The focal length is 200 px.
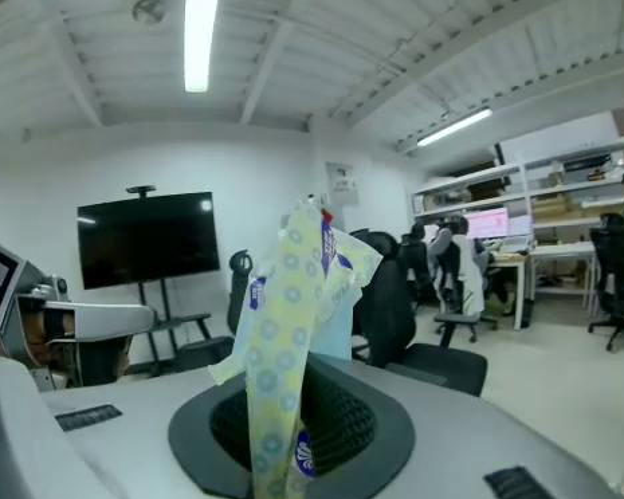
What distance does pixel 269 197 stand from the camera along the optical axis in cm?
317.4

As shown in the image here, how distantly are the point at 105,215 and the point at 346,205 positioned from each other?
3.720 metres

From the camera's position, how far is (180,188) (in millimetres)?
2472

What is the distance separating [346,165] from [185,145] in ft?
9.696

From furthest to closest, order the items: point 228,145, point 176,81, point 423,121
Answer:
point 423,121
point 228,145
point 176,81

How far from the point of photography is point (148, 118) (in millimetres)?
2228

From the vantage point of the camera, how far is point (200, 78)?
165.1 cm

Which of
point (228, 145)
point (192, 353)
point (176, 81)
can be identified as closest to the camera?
point (192, 353)

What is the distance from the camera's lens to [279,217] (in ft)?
10.625

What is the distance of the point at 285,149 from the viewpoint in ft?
11.231

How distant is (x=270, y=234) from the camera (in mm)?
3128

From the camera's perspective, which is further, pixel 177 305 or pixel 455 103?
pixel 455 103

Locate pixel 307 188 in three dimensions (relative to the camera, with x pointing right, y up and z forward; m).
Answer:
(-0.064, 1.109, 3.574)

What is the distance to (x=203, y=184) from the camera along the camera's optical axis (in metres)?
2.648

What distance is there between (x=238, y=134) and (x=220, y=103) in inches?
24.56

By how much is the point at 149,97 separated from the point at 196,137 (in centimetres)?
97.9

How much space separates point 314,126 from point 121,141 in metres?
3.357

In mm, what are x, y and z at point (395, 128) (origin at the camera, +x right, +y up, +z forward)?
(2048, 2905, 4331)

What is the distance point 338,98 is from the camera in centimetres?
323.0

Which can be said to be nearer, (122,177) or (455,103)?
(122,177)

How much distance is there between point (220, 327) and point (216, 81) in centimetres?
363.5

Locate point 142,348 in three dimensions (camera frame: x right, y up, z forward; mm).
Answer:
(-2247, -1344, 1999)

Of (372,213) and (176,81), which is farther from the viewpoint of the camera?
(372,213)
